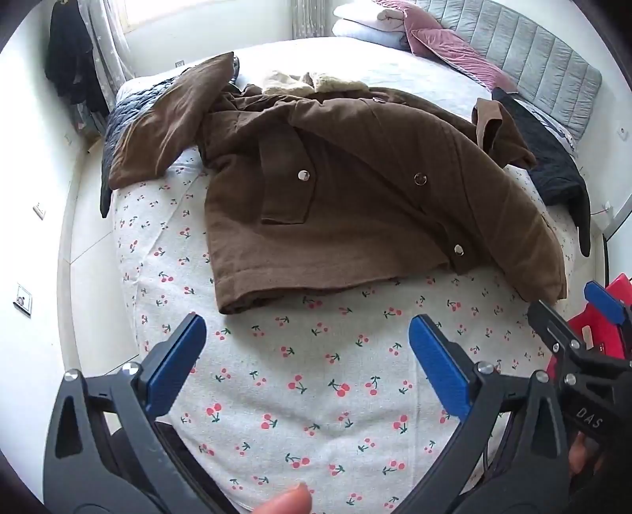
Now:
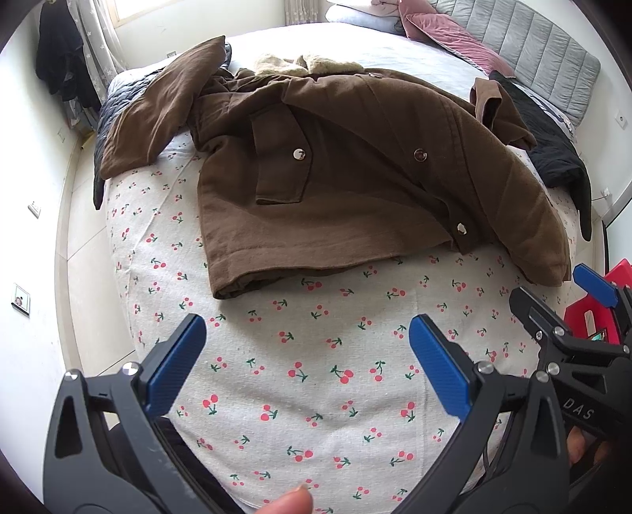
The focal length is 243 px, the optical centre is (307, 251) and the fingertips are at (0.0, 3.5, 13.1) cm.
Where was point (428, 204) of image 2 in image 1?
[427, 227]
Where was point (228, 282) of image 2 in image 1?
[234, 299]
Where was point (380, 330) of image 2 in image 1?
[376, 347]
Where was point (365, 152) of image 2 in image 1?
[368, 174]
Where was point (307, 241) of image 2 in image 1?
[310, 262]
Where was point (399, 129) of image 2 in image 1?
[401, 154]
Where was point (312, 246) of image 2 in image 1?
[315, 266]
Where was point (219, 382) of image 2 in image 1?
[223, 392]
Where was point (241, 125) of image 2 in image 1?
[248, 144]
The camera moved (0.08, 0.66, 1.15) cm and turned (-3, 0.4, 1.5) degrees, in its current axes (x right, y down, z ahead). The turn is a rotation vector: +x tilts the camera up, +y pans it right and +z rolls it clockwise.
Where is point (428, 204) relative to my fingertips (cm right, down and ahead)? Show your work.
In image 1: (427, 227)
Lens distortion: too large to triangulate
Depth by eye ≈ 23.6 cm
Right of the camera ≈ 13.1 cm
Down from the camera ≈ -5.1 cm
From the fingertips = (right, down, depth) - fingertips = (13.1, -5.1, 23.6) - (0.0, 3.5, 13.1) = (13.1, -8.6, 10.5) cm
If I closed now, would that point be between the fingertips? no
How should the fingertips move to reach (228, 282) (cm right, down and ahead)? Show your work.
In image 1: (234, 299)
Lens distortion: small
Without the rotation = (234, 299) rotated by (3, -0.4, -1.5) degrees = (234, 288)
Parallax in x = 234 - 228 = 6 px, too small to triangulate
Depth by eye ≈ 18.0 cm
Right of the camera ≈ -6.1 cm
Down from the camera ≈ 2.4 cm
From the fingertips = (right, down, depth) - fingertips = (-6.1, 2.4, 18.0) - (0.0, 3.5, 13.1) = (-6.1, -1.1, 4.9) cm
If I closed now, would that point be between the fingertips? no
